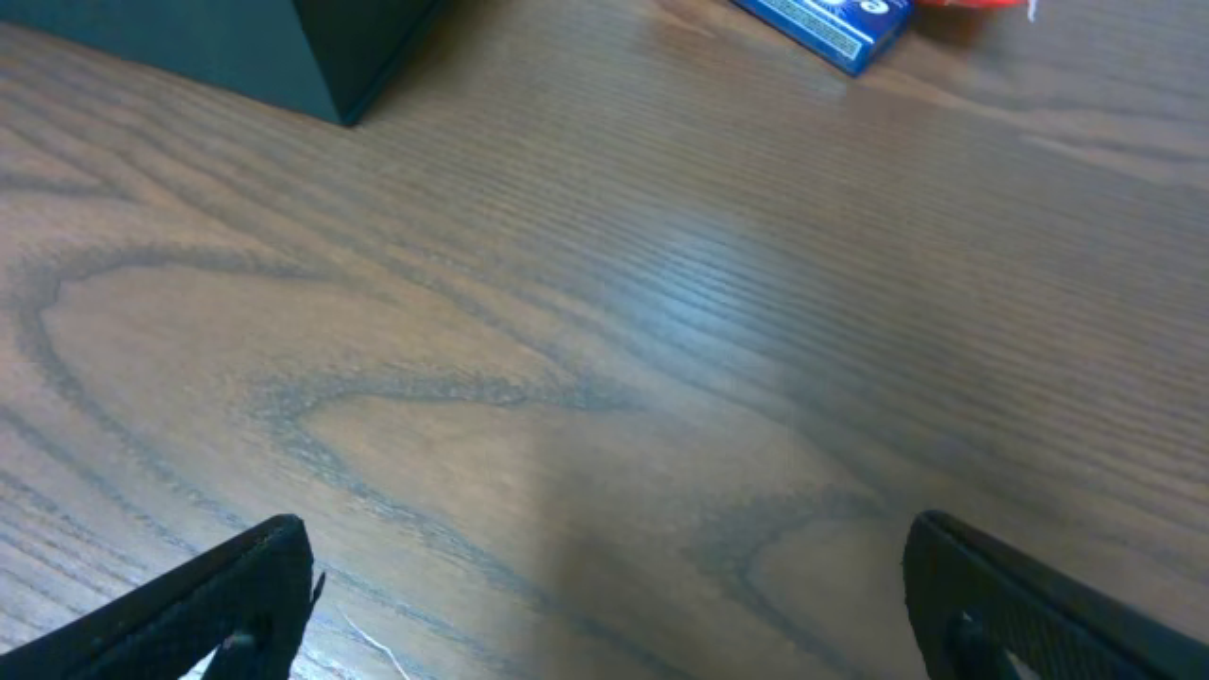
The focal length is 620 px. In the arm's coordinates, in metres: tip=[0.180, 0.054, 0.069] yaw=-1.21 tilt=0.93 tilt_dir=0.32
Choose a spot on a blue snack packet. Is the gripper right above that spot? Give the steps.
Blue snack packet: pixel (845, 29)
Spot straight below the gripper: (581, 608)
Error right in the image ~ 0.104 m
Error up in the image ~ 0.223 m
Image right, in the arm's axes = (cos(yaw), sin(yaw)) = (cos(-1.21), sin(-1.21)) = (0.353, -0.936)
Image up, in the arm's axes = (-sin(yaw), cos(yaw)) = (0.936, 0.353)
Move = error right * image right + error up * image up = 0.104 * (0.353, -0.936) + 0.223 * (0.936, 0.353) = (0.245, -0.019) m
New position = tip + move = (0.180, 0.054) + (0.245, -0.019) = (0.425, 0.035) m
Length of the move = sqrt(0.245**2 + (-0.019)**2) = 0.246 m
Lined up (within 0.02 m)? 0.246 >= 0.02, so no
